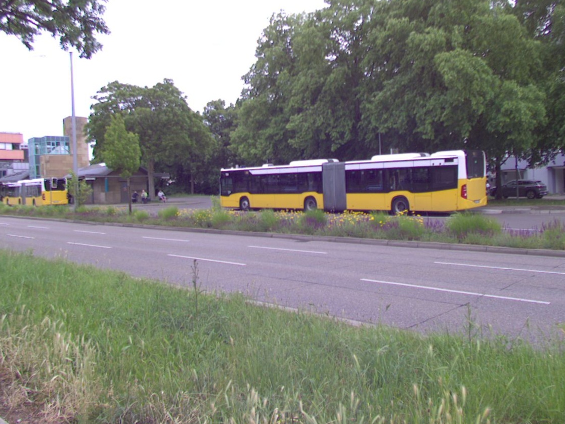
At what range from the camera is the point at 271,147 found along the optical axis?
36.6 meters

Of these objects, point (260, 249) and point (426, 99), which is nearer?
point (260, 249)

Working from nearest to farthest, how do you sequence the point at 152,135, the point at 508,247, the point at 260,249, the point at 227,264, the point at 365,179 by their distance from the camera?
the point at 227,264 < the point at 508,247 < the point at 260,249 < the point at 365,179 < the point at 152,135

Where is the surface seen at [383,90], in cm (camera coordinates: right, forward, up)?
(570, 2836, 665)

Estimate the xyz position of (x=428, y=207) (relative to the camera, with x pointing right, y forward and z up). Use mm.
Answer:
(7004, 24409, 215)

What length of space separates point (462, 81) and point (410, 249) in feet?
41.8

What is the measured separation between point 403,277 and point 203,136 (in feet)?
147

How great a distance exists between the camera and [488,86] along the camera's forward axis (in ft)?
80.7

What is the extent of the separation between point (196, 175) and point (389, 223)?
63.4 metres

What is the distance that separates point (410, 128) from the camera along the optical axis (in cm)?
3053

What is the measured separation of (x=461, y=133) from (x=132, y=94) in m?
33.7

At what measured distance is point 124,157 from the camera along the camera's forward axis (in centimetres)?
2754

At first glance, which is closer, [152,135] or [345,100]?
[345,100]

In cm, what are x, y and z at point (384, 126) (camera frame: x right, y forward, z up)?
(561, 2792, 464)

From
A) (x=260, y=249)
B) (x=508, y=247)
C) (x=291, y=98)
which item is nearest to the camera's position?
(x=508, y=247)

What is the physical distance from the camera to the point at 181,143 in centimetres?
4922

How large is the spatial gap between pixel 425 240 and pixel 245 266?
6546mm

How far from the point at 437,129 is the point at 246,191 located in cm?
1287

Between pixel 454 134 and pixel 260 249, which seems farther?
pixel 454 134

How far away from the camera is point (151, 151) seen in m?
50.1

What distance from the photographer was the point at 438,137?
29838mm

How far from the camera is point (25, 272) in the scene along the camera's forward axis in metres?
7.31

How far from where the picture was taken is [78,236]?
21.2m
